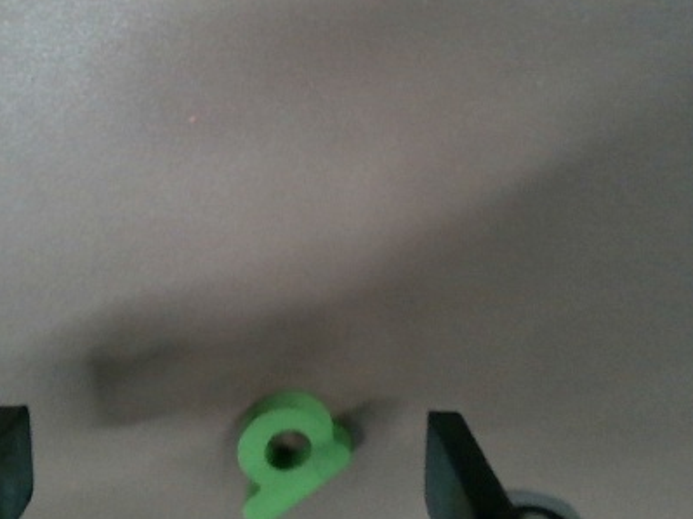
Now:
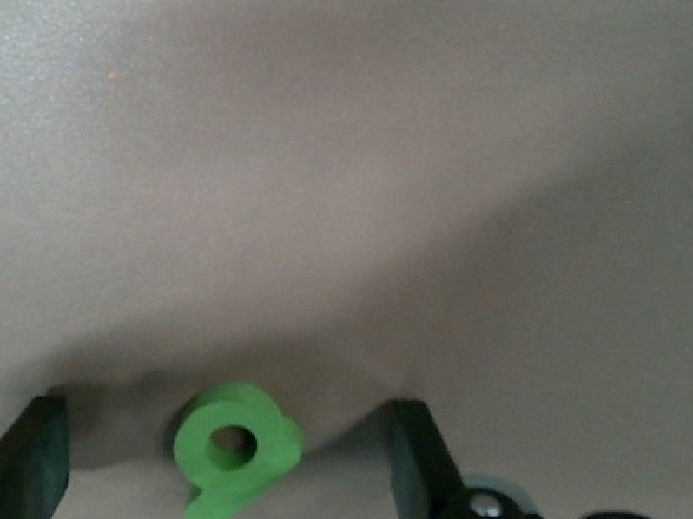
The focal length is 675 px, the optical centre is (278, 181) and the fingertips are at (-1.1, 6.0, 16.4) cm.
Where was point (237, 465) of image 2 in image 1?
[293, 465]
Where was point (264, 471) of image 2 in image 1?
[317, 471]
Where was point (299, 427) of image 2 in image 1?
[346, 430]
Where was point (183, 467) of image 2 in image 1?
[243, 466]
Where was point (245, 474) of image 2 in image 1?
[300, 474]
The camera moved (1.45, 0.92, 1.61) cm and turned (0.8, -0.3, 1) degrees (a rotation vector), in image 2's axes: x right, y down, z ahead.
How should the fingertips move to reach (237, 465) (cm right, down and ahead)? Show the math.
Match in image 1: (293, 465)
Lens distortion: small
With the camera's turn undone = (293, 465) rotated by (-0.8, 0.3, -1) degrees = (302, 476)
Shift in x = 302 - 237 = 65 px
Pixels from centre = 302 - 278 = 24 px
Depth = (focal length * move right - pixels from centre * move ahead) / shift = (675 * 1.45 - 24 * 1.61) / 65 = (978.75 - 38.64) / 65 = 940.11 / 65 = 14.5 cm
Right of the camera = (x - centre x) * depth / focal length = (237 - 278) * 14.5 / 675 = -0.9 cm
Down from the camera = (y - centre y) * depth / focal length = (465 - 181) * 14.5 / 675 = 6.1 cm
Offset = (right, down, depth) - fingertips = (-0.9, 6.1, 14.5) - (-1.1, 6.0, 16.4) = (0.2, 0.1, -1.9) cm
Is that point where the fingertips would close? yes
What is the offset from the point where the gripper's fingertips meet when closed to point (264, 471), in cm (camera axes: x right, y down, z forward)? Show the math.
Match in image 1: (317, 471)
Lens distortion: small
With the camera's turn undone = (317, 471) rotated by (-0.8, 0.3, -1) degrees = (326, 482)
Shift in x = 326 - 264 = 62 px
Pixels from centre = 326 - 278 = 48 px
Depth = (focal length * move right - pixels from centre * move ahead) / shift = (675 * 1.45 - 48 * 1.61) / 62 = (978.75 - 77.28) / 62 = 901.47 / 62 = 14.5 cm
Right of the camera = (x - centre x) * depth / focal length = (264 - 278) * 14.5 / 675 = -0.3 cm
Down from the camera = (y - centre y) * depth / focal length = (471 - 181) * 14.5 / 675 = 6.2 cm
Offset = (right, down, depth) - fingertips = (-0.3, 6.2, 14.5) - (-1.1, 6.0, 16.4) = (0.8, 0.2, -1.9) cm
Is that point where the fingertips would close? yes
